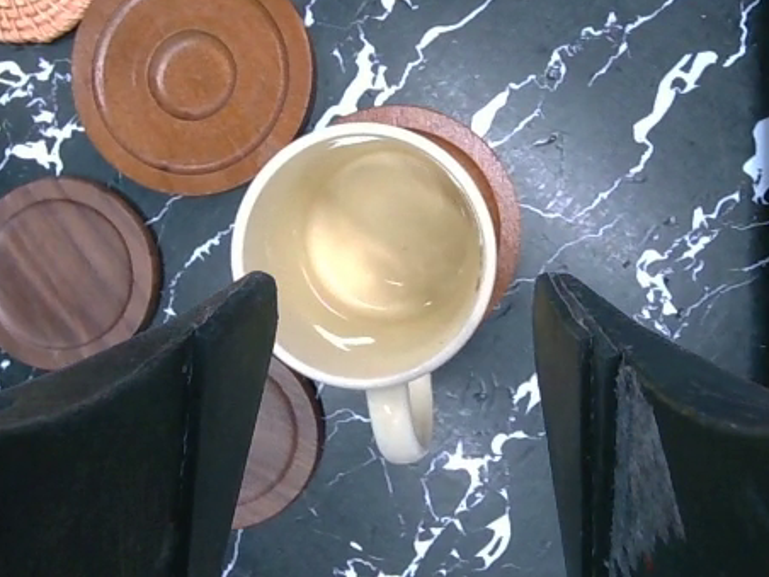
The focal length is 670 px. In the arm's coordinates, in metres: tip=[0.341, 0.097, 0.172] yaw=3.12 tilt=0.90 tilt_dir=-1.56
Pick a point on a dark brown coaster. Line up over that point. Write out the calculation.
Dark brown coaster: at (62, 261)
Where the gripper would land: (428, 254)
Offset right in the picture ≈ -0.168 m
Offset up in the picture ≈ -0.004 m
Picture right, in the arm's axes = (cos(yaw), sin(yaw)) = (cos(3.12), sin(3.12)) = (-1.000, 0.022)
Picture up, in the arm's axes = (-sin(yaw), cos(yaw)) = (-0.022, -1.000)
Move = offset right × picture right + offset up × picture up = -0.168 × (-1.000, 0.022) + (-0.004) × (-0.022, -1.000) = (0.168, 0.000) m
New position = tip + move = (0.341, 0.097) + (0.168, 0.000) = (0.509, 0.097) m
Distance to move = √(0.168² + 0.000²) = 0.168 m
Lined up before moving (within 0.02 m)? 0.168 ≥ 0.02, so no
